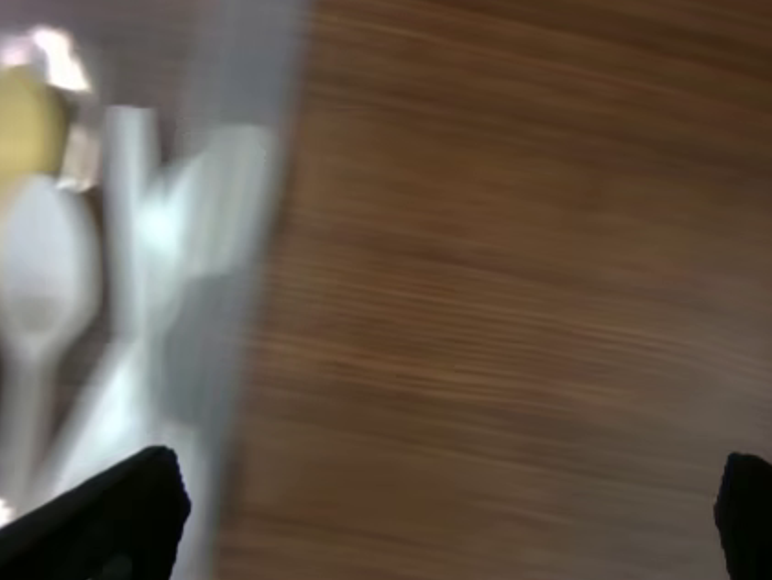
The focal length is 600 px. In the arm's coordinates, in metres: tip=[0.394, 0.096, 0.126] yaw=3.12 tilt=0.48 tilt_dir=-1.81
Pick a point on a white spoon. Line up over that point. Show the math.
White spoon: pixel (44, 256)
Spot straight below the gripper: (410, 364)
Error right in the picture: about -0.134 m
Error up in the picture: about 0.040 m
Picture right, in the arm's axes = (cos(yaw), sin(yaw)) = (cos(3.12), sin(3.12)) = (-1.000, 0.022)
Picture up, in the arm's axes = (-sin(yaw), cos(yaw)) = (-0.022, -1.000)
Move = error right * picture right + error up * picture up = -0.134 * (-1.000, 0.022) + 0.040 * (-0.022, -1.000) = (0.133, -0.043) m
Goal = tip + move = (0.394, 0.096) + (0.133, -0.043) = (0.527, 0.053) m
Length of the move = sqrt(0.133^2 + (-0.043)^2) = 0.140 m
Already lined up (within 0.02 m)? 0.140 >= 0.02, so no
